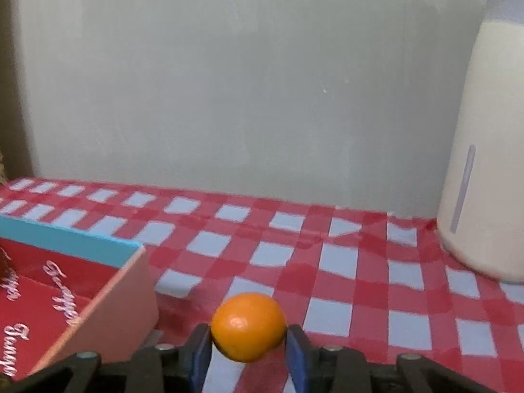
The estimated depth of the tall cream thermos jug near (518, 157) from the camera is 20.3 cm.
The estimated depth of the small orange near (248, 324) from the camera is 12.8 cm.
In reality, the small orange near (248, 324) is 2.9 cm wide.
